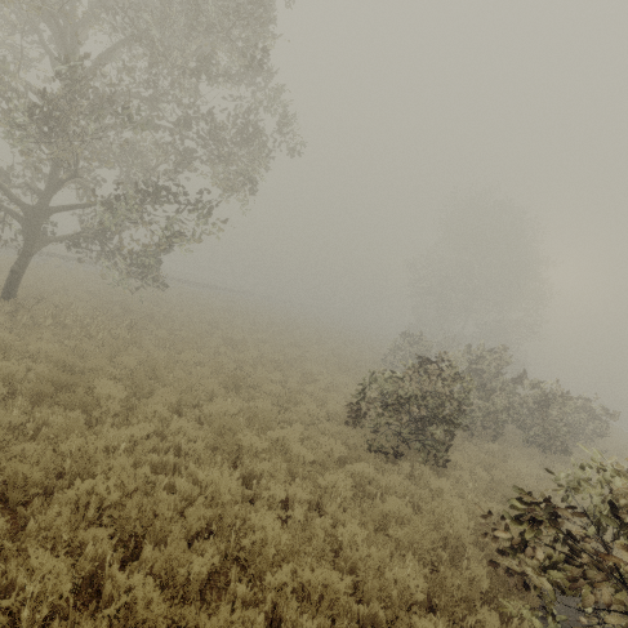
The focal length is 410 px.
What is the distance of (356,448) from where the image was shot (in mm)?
10570

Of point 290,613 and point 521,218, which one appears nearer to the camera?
point 290,613

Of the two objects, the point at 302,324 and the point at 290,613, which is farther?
the point at 302,324

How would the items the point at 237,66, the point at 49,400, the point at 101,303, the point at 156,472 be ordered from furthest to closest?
the point at 101,303 > the point at 237,66 > the point at 49,400 > the point at 156,472

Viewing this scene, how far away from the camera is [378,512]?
759cm

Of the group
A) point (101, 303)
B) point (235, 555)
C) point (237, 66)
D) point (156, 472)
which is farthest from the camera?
point (101, 303)

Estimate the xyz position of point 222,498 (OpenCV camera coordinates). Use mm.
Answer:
(-1365, 2711, 6394)

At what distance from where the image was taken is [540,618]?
678 cm

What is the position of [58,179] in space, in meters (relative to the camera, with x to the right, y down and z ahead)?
(-8.72, -4.61, 13.61)

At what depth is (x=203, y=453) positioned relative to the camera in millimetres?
8049

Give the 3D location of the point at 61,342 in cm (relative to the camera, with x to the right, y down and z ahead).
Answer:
(-749, 79, 1225)

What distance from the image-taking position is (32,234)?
13.9 metres

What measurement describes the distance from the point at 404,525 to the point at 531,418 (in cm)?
1103

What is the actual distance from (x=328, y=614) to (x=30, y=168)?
1909 cm

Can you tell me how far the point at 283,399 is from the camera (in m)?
12.6

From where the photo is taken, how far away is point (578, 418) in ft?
59.3

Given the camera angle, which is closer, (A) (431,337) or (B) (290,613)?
(B) (290,613)

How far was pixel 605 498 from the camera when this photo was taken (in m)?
5.30

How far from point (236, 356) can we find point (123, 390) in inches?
265

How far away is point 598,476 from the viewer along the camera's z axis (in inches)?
230

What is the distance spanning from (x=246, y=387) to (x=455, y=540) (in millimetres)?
7033
